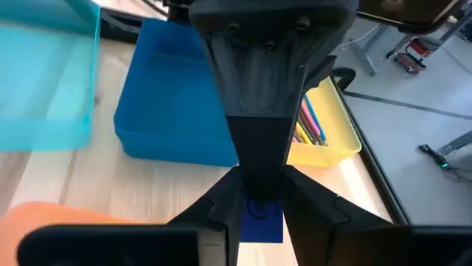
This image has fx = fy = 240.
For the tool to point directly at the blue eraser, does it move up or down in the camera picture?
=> down
